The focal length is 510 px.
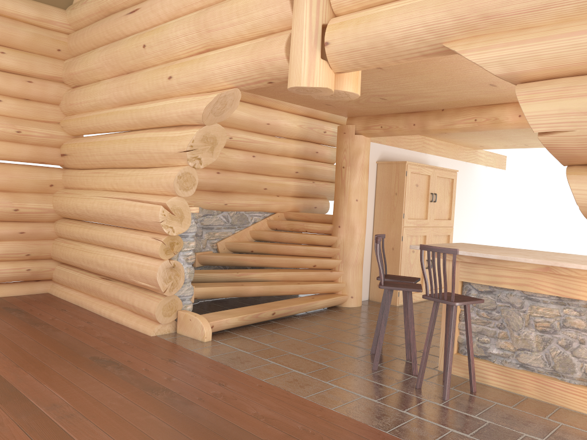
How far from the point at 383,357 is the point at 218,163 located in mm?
3914

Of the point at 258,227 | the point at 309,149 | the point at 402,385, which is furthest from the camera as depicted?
the point at 309,149

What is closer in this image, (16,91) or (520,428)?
(520,428)

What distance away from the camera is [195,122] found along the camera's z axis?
5561 millimetres

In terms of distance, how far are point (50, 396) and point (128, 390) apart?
1.93 feet

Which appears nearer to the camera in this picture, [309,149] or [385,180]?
[385,180]

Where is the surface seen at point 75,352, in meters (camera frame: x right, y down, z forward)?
(-2.20, 1.34, 5.14)

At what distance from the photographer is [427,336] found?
464 centimetres

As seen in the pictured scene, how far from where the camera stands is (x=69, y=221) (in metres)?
7.75

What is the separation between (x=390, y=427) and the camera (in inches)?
149

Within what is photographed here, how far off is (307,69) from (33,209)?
5417mm

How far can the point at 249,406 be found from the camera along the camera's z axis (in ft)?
13.2

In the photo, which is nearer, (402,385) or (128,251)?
(402,385)

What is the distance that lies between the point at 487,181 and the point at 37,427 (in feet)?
35.8

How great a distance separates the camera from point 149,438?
134 inches

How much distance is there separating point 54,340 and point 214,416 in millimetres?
2629

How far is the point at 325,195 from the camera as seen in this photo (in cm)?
971

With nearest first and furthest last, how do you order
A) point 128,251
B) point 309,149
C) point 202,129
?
point 202,129 → point 128,251 → point 309,149

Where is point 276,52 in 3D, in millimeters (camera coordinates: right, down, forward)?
(-150, -1480, 4503)

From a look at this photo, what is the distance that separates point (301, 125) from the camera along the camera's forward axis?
29.4ft

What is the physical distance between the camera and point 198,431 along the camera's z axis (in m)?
3.56

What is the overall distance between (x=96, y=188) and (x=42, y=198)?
1.17m

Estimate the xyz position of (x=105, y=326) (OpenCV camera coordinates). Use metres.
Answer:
(-2.28, 1.29, 6.15)
